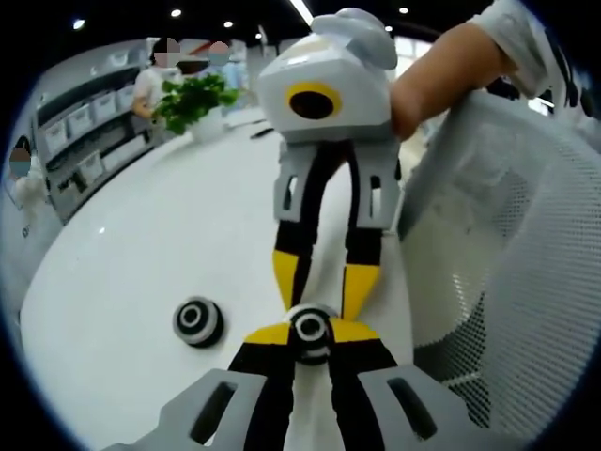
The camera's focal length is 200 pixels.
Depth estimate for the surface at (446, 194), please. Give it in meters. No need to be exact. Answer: The surface at (446, 194) sits about 0.19 m away.
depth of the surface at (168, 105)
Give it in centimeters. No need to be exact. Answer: That's 49 cm.
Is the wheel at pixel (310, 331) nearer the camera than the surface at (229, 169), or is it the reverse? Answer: That would be the wheel at pixel (310, 331).
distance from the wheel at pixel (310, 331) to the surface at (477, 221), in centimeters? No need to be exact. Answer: Best guess: 19 cm.
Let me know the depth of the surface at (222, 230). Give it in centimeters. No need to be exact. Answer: The depth is 23 cm.
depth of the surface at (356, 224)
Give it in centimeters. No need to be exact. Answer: Roughly 12 cm.
